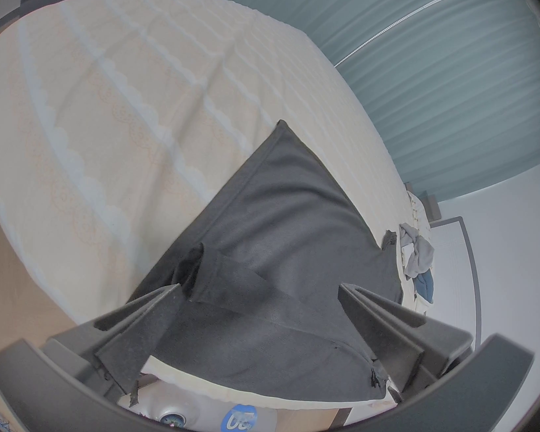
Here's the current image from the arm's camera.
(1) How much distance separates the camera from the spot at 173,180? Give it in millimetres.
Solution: Estimated at 126 millimetres.
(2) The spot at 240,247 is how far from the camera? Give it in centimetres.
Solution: 15.0 centimetres, roughly.
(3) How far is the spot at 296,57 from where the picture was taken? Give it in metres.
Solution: It's 0.411 metres away.
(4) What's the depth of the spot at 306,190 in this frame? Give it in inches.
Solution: 9.1 inches or so.
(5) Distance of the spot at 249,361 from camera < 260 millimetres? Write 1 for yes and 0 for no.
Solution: 1
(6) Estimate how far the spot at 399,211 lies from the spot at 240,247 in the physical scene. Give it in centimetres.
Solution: About 88.4 centimetres, straight-line.
